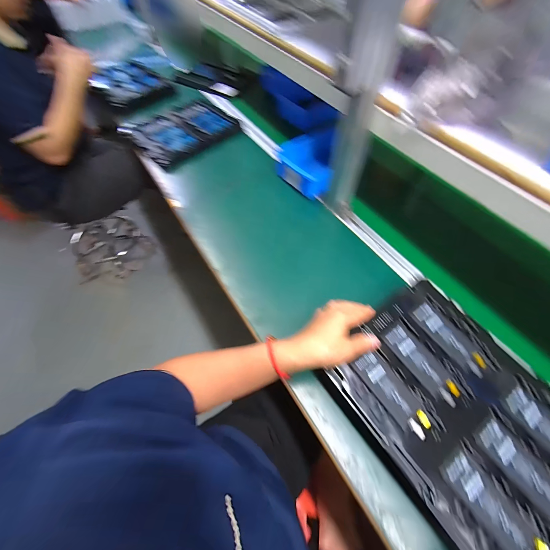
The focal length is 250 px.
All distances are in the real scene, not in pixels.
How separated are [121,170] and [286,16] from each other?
2.389ft

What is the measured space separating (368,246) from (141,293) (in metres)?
1.325

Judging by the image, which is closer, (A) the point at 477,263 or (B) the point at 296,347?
(B) the point at 296,347

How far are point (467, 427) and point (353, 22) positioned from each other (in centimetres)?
51.6

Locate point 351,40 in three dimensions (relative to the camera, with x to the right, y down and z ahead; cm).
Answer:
(9.6, -29.5, 32.0)

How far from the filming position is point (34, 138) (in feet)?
2.338

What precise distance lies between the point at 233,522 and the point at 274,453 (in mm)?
296

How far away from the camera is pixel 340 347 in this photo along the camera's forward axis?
0.329 meters

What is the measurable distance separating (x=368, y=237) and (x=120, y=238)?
1327mm

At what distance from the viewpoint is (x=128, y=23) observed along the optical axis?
1.129m

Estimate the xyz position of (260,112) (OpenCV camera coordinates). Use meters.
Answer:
(-0.052, -0.575, 0.899)

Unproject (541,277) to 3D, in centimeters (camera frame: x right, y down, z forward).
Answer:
(56.8, 0.5, 54.0)

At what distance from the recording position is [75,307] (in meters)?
1.262

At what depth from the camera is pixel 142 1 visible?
1.065 metres

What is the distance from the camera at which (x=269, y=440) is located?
468 millimetres

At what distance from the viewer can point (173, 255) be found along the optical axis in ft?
4.557

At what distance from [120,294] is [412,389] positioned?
1454 millimetres

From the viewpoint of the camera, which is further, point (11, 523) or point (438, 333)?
point (438, 333)

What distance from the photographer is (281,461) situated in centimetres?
46.8

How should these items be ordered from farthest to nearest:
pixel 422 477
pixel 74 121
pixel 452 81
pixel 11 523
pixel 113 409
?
pixel 74 121, pixel 452 81, pixel 422 477, pixel 113 409, pixel 11 523

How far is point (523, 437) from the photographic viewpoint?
0.310 metres

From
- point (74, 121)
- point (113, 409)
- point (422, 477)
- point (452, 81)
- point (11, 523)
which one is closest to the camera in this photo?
point (11, 523)

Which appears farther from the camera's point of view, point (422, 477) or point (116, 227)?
point (116, 227)
